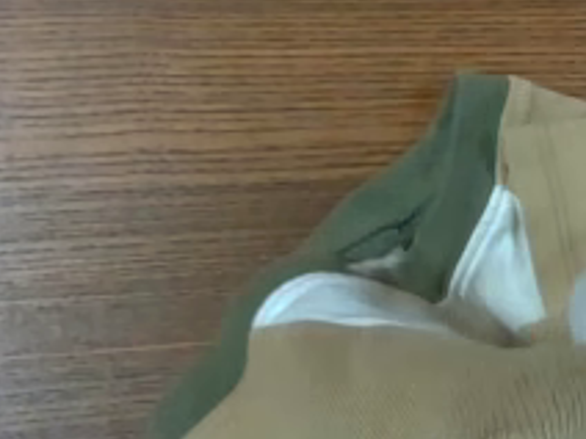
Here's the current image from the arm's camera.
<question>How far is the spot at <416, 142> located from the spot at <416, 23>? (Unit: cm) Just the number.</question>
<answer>3.8</answer>
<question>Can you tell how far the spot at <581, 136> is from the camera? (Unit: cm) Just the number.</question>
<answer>25.6</answer>
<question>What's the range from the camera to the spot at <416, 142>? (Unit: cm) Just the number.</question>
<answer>26.8</answer>
